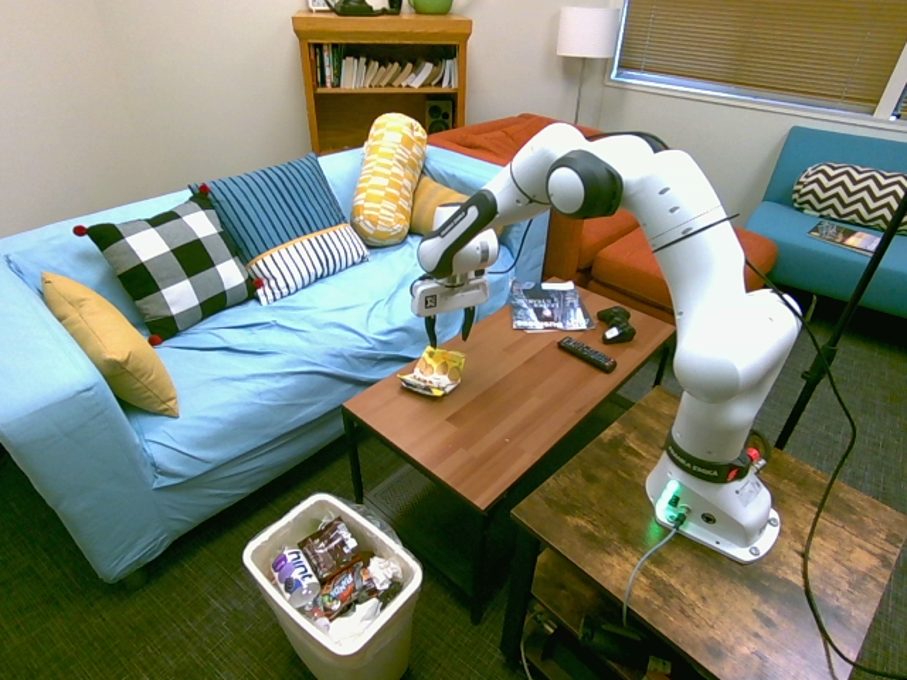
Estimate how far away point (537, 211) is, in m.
1.010
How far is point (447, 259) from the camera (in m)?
1.117
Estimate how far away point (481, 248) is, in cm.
117.1
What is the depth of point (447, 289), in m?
1.307
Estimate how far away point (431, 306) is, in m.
1.311
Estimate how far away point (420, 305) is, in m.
1.293
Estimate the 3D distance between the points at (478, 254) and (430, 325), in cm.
24.7
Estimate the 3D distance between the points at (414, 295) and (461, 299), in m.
0.121
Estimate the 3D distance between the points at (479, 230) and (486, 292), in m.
0.342
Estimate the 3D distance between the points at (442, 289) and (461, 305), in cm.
7.1
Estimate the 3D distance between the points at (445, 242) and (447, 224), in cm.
3.6
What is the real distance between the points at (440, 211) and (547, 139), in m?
0.370
